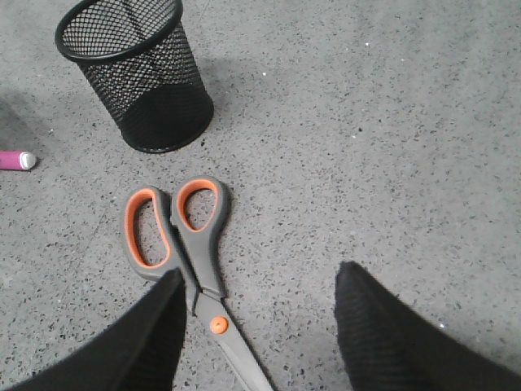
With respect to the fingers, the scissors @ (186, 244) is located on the left.
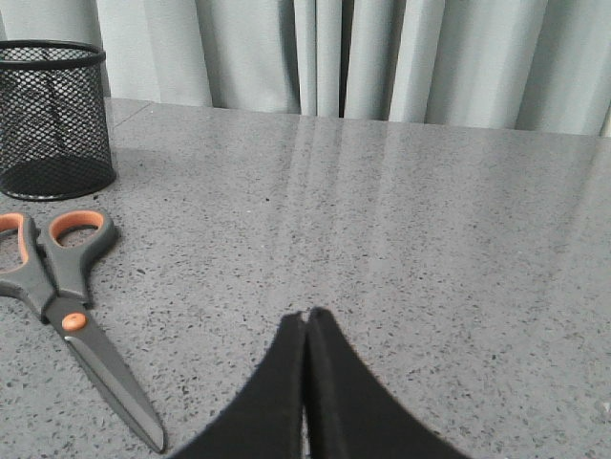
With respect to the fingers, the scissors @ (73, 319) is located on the left.
